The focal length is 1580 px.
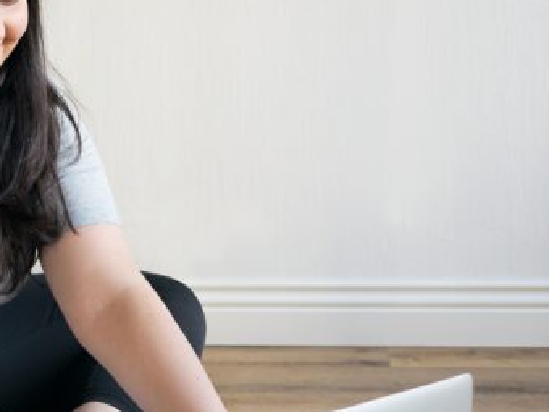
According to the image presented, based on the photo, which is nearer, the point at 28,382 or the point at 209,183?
the point at 28,382

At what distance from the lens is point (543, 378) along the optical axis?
254cm

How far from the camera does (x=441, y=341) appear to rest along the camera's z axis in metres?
2.78

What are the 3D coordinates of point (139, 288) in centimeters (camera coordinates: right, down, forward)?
(-14, 9, 165)

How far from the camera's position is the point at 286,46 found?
2723mm

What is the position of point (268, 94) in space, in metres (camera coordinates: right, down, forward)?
(-0.01, -0.19, 2.74)

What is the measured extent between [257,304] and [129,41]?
51 centimetres

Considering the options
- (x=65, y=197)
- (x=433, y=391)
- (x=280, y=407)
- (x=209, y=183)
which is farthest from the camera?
(x=209, y=183)

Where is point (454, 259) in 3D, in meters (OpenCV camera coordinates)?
(0.32, 0.09, 2.78)

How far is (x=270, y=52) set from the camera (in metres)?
2.73

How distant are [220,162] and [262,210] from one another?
0.11m

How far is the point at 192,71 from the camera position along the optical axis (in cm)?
274

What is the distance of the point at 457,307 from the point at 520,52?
1.50 ft

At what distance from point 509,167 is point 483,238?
133 mm

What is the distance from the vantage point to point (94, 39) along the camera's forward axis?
8.95ft

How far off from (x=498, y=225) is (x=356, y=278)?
266 millimetres

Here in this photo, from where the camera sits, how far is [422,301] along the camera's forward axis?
2783 mm

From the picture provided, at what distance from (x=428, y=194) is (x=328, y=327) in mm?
293

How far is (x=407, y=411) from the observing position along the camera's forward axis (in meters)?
1.28

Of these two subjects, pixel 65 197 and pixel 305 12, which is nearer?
pixel 65 197

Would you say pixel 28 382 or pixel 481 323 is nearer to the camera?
pixel 28 382

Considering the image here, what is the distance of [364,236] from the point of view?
2.78 meters

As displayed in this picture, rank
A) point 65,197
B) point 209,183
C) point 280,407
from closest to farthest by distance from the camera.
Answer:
1. point 65,197
2. point 280,407
3. point 209,183
